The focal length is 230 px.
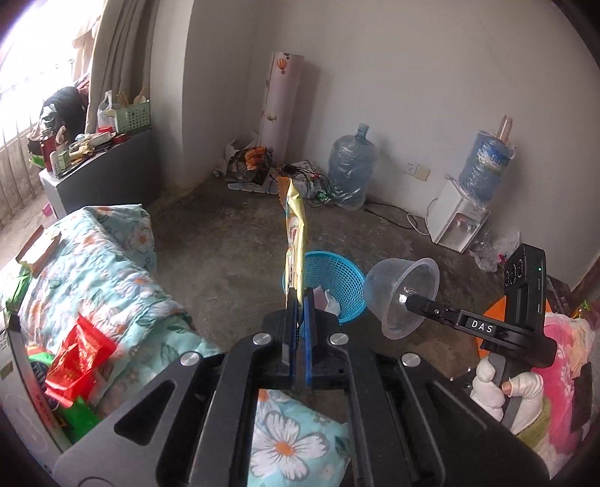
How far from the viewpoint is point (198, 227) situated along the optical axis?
102.2cm

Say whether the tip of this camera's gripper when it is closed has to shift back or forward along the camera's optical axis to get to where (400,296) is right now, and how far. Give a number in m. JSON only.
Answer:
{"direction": "forward", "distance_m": 0.085}

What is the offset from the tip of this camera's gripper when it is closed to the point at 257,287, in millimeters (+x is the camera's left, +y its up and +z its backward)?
(167, -155, -721)

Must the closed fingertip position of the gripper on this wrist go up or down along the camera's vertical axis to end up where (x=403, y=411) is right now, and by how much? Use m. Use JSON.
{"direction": "down", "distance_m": 0.018}

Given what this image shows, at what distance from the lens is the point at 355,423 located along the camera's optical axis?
4.3 cm

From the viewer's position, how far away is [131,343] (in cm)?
17.1

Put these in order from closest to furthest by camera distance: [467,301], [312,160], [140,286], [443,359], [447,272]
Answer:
[140,286] < [443,359] < [467,301] < [447,272] < [312,160]

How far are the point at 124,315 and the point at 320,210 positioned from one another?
1173 millimetres

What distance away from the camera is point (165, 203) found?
1100 millimetres

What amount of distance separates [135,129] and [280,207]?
896 mm

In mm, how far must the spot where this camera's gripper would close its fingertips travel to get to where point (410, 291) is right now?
154

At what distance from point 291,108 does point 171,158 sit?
745 mm

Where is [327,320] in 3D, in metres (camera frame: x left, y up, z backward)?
(-0.011, -0.035, -0.094)

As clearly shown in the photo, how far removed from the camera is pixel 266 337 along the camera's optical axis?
0.075 metres

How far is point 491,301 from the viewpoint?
0.994 meters

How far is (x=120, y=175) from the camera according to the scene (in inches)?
30.96

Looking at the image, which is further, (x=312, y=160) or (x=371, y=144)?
(x=312, y=160)

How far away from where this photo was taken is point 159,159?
1.106m

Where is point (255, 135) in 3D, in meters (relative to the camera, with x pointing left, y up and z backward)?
(0.322, 0.717, -1.481)

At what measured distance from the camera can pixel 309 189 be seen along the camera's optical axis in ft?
4.311

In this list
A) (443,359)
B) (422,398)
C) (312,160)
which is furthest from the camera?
(312,160)

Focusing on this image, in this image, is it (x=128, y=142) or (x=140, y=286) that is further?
(x=128, y=142)

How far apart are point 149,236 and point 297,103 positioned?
1231 millimetres

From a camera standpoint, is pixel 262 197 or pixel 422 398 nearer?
pixel 422 398

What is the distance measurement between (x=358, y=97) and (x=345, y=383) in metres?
1.449

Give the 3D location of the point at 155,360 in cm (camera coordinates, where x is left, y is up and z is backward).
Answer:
(15.2, -12.7, -17.7)

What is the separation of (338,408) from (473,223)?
1.249 meters
